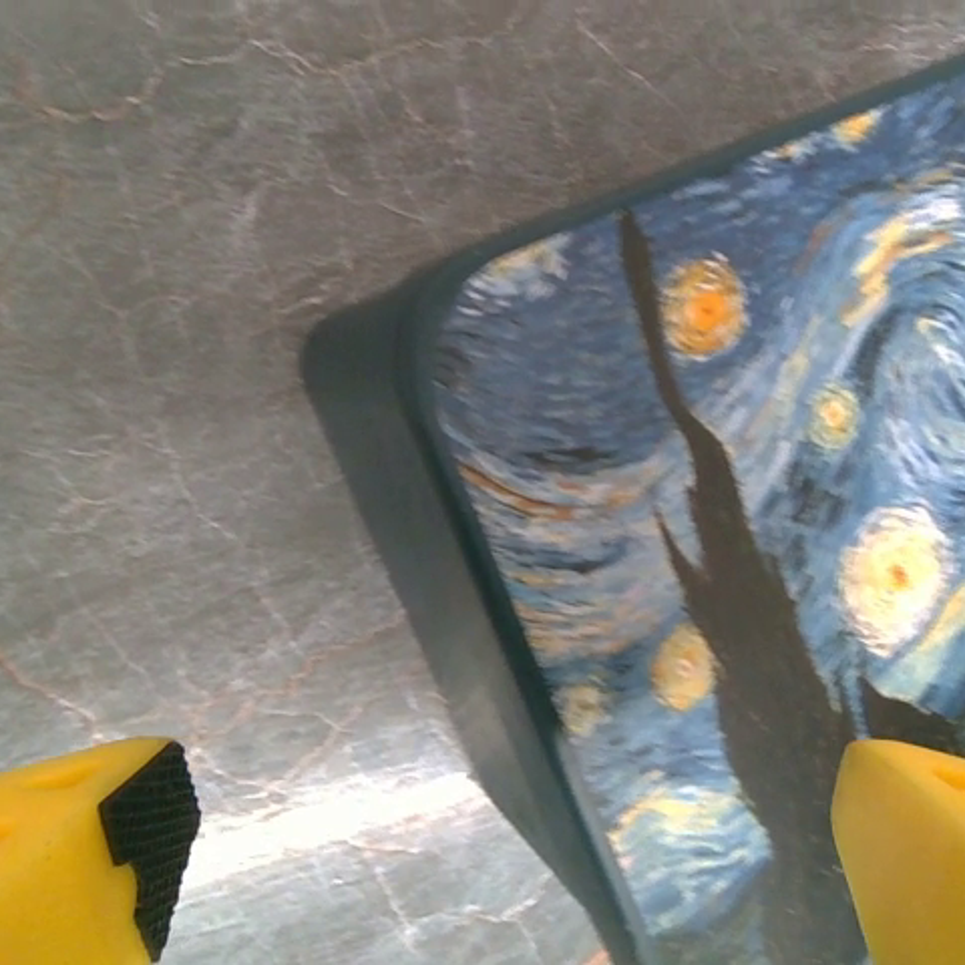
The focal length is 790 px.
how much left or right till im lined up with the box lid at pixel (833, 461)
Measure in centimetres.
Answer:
right: 4.5 centimetres
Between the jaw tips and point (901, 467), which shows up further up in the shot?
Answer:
point (901, 467)
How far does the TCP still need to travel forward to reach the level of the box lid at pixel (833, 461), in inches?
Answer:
~1.3 inches
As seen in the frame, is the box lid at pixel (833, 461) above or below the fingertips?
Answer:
above
